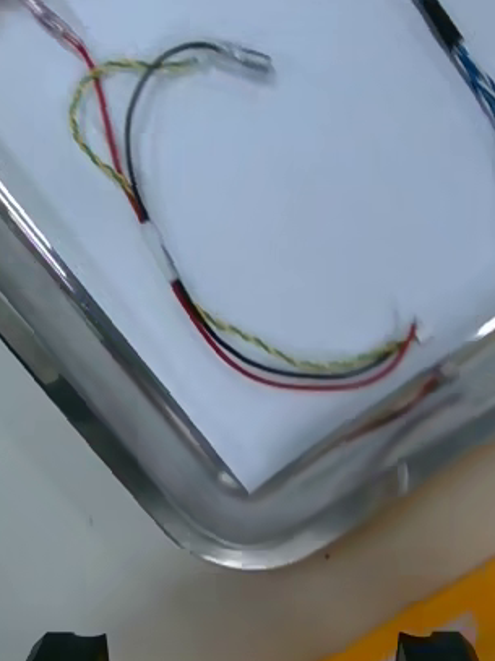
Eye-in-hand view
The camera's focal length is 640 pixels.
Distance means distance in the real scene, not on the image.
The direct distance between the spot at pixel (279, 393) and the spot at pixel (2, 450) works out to 118 millimetres.
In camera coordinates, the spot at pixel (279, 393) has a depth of 242 millimetres.
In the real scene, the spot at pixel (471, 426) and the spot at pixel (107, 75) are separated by 172 millimetres, point to point.
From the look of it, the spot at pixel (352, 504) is 219 millimetres from the camera.
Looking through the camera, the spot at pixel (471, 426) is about 212 millimetres away.
